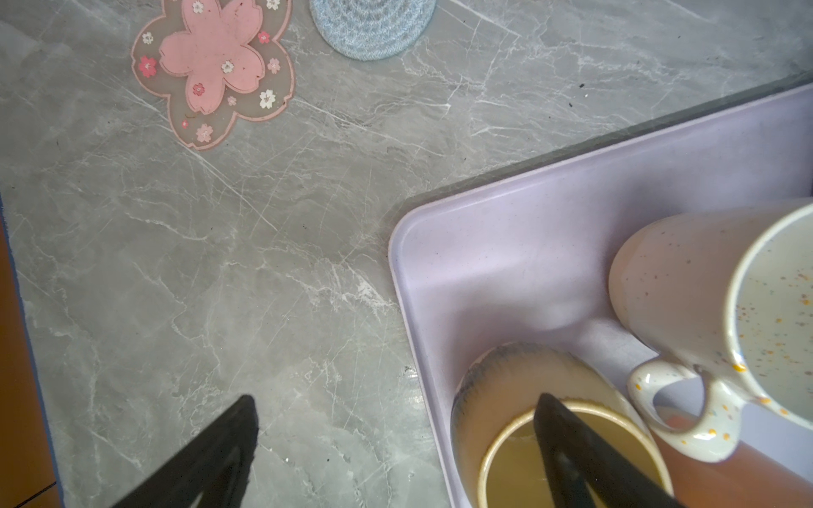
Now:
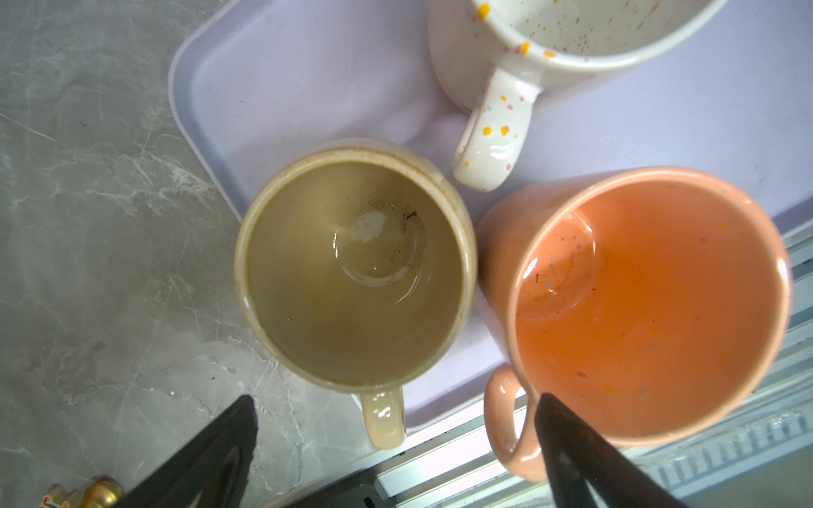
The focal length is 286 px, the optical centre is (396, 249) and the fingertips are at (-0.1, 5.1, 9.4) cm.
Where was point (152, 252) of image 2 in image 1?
[318, 338]
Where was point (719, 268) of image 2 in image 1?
out of view
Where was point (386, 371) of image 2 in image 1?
out of view
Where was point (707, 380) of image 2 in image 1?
out of view
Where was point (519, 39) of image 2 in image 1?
[761, 393]
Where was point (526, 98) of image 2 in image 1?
[738, 408]
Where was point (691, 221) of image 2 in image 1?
out of view
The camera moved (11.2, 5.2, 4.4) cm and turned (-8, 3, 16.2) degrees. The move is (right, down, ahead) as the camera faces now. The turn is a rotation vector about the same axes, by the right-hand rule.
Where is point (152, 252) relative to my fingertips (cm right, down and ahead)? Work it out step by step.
Same point in image 1: (318, 338)
Lens distortion: small
Corrected for the turn = (318, 338) rotated by (8, -3, -16.2) degrees = (327, 317)
Shift in x = 327 − 152 = 175 px
Pixels from centre = 327 − 396 = -69 px
Depth = (focal length × move right − pixels from centre × move ahead) ÷ shift = (286 × 11.2 − (-69) × 4.4) ÷ 175 = (3203.2 − (-303.6)) ÷ 175 = 3506.8 ÷ 175 = 20.0 cm
Right of the camera = (x − centre x) × depth ÷ focal length = (152 − 396) × 20.0 ÷ 286 = -17.1 cm
Down from the camera = (y − centre y) × depth ÷ focal length = (252 − 249) × 20.0 ÷ 286 = 0.2 cm
From the fingertips = (right, down, depth) − fingertips = (-17.1, 0.2, 20.0) − (-0.1, 5.1, 9.4) = (-17.0, -4.9, 10.6) cm
Would the fingertips close on that exact spot? no
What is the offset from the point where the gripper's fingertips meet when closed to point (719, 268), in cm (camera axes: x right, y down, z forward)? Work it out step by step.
Same point in image 1: out of view, so can't triangulate
Depth by eye ≈ 10.6 cm
Right of the camera = (x − centre x) × depth ÷ focal length = (719 − 396) × 10.6 ÷ 286 = 12.0 cm
Down from the camera = (y − centre y) × depth ÷ focal length = (268 − 249) × 10.6 ÷ 286 = 0.7 cm
From the fingertips = (right, down, depth) − fingertips = (12.0, 0.7, 10.6) − (-0.1, 5.1, 9.4) = (12.1, -4.4, 1.2) cm
Would the fingertips close on that exact spot? no
